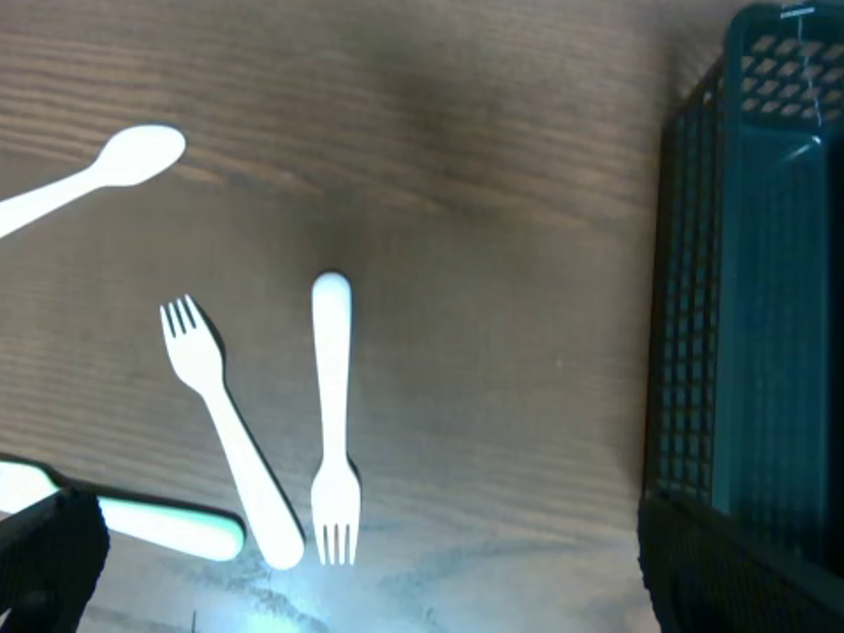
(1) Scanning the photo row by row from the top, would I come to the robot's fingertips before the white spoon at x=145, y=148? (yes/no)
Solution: No.
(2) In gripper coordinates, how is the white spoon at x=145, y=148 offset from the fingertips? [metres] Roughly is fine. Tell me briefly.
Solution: Shift 0.13 m left, 0.01 m up and 0.28 m forward.
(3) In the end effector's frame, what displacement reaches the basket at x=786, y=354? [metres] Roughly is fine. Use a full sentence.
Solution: It's 0.25 m right, 0.09 m down and 0.21 m forward in the gripper's frame.
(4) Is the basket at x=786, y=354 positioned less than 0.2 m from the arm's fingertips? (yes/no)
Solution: no
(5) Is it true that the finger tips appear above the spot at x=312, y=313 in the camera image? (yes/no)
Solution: No.
